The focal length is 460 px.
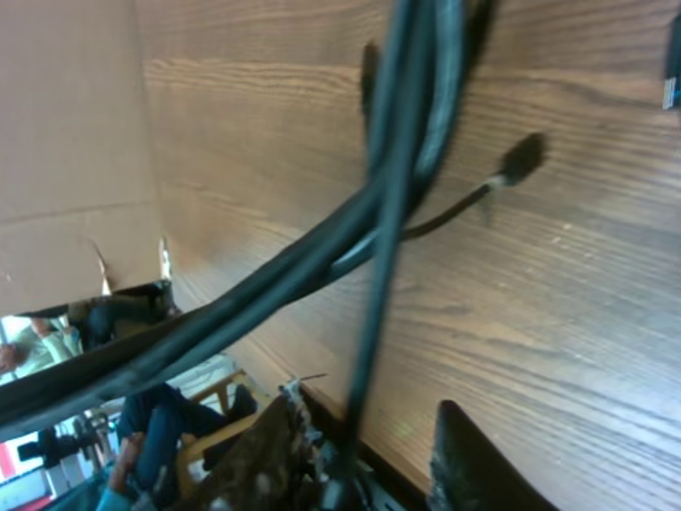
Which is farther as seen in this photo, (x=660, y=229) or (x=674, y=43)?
(x=660, y=229)

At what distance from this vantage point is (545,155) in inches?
10.20

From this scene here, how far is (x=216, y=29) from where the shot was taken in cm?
52.8

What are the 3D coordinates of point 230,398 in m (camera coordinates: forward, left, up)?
(2.359, 0.547, -0.716)

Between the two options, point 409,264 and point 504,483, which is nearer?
point 504,483

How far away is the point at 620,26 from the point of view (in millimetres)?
214

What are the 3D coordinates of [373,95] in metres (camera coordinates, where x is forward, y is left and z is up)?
(0.357, -0.026, 0.124)

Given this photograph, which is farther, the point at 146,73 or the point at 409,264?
the point at 146,73

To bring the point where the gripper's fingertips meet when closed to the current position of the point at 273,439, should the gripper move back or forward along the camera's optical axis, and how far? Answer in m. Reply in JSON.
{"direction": "back", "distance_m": 0.020}

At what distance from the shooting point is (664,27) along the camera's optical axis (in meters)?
0.20

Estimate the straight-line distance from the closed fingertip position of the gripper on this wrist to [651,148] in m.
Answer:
0.21

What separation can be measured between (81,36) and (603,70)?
725mm

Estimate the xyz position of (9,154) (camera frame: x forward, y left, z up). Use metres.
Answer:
(0.679, 0.465, 0.143)

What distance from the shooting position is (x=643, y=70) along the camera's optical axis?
210 mm

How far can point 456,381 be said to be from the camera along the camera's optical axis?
1.169 ft

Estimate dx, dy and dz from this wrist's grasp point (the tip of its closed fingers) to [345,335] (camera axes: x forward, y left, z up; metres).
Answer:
(0.369, 0.001, -0.046)

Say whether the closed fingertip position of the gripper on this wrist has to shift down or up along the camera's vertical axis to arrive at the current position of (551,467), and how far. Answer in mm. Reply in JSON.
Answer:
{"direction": "down", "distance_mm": 111}

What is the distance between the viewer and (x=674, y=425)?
23.5 cm

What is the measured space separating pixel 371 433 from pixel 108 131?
24.15 inches

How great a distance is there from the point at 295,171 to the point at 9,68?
0.47 metres

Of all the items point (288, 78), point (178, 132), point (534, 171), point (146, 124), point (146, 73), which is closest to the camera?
point (534, 171)

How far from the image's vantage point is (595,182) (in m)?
0.24

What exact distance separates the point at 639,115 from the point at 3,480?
3208 millimetres

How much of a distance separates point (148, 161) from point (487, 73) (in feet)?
2.19

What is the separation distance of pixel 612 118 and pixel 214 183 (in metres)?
0.50

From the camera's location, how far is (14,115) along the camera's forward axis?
671 mm

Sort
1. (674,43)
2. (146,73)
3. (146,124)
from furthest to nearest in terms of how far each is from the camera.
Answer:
(146,124)
(146,73)
(674,43)
